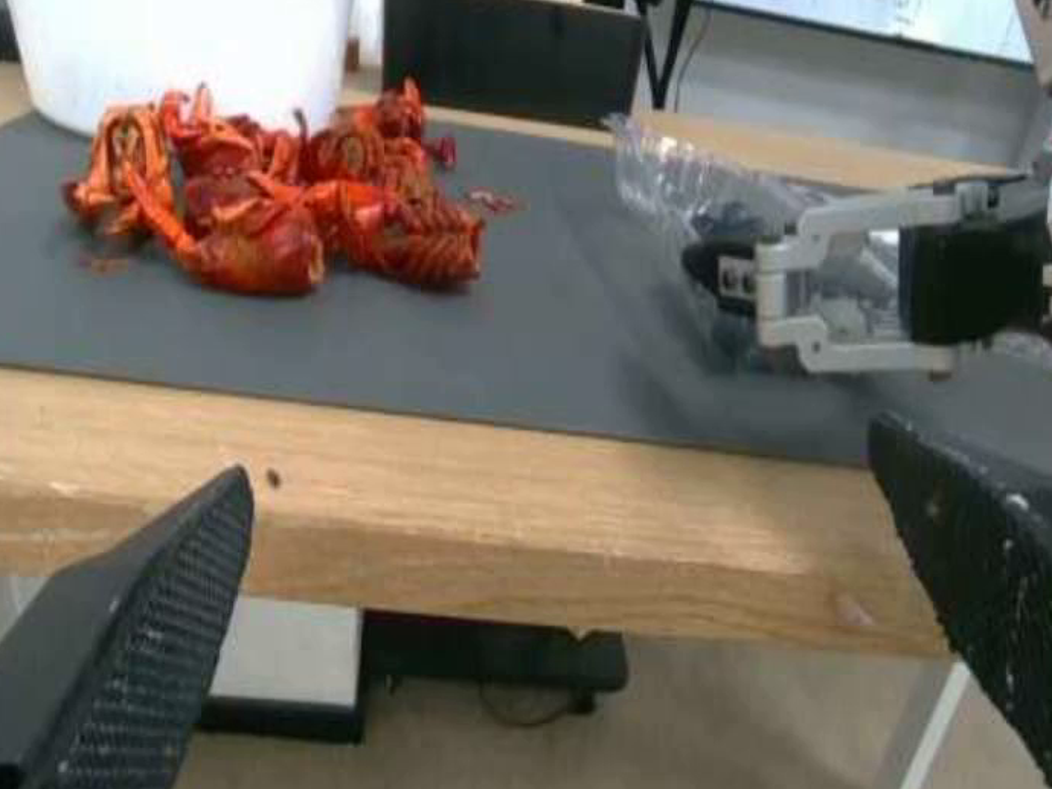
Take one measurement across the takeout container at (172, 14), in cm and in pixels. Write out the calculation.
Actual size ~ 18.6 cm
Opposite edges: (11, 8), (347, 22)
Size in pixels = sqrt((347 - 11)**2 + (22 - 8)**2) = 336 px
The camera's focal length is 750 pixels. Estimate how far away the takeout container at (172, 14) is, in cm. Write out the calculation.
Distance = focal length * actual size / size in pixels = 750 * 18.6 / 336 = 41.5 cm
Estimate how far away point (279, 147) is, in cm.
37.0
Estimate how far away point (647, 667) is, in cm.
132.1
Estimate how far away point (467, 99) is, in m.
0.66
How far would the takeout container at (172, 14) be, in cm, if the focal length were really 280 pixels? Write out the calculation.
Distance = focal length * actual size / size in pixels = 280 * 18.6 / 336 = 15.5 cm
